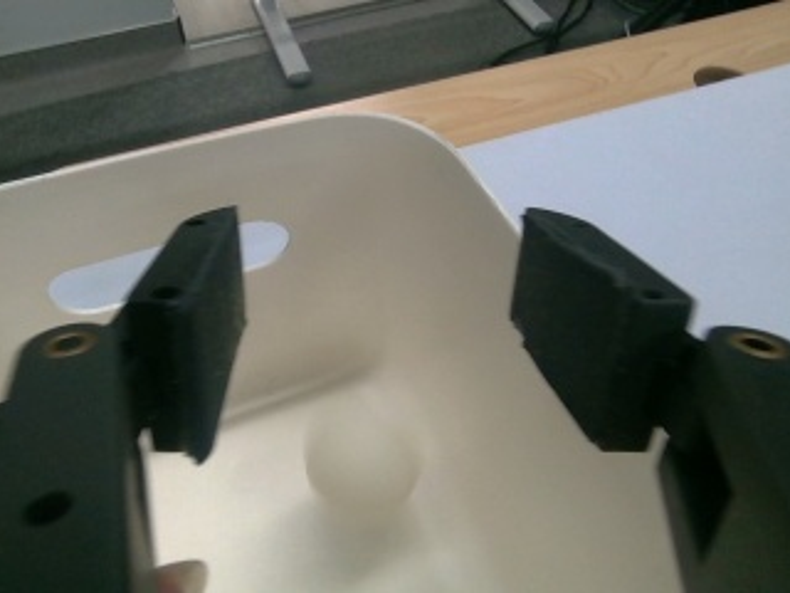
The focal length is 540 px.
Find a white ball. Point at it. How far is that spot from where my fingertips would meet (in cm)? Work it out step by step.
Where the fingertips would meet: pixel (368, 272), depth ≈ 10.8 cm
White ball: pixel (361, 458), depth ≈ 24.4 cm
Ahead = object depth - fingertip depth = 24.4 - 10.8 = 13.6 cm
Right of the fingertips ≈ 0.3 cm
Down from the fingertips ≈ 7.9 cm
Total distance = sqrt(ahead^2 + right^2 + down^2) = sqrt(13.6^2 + 0.3^2 + 7.9^2) = 15.7 cm
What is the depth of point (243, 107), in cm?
145.6
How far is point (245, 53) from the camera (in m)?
1.604
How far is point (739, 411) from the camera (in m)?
0.064
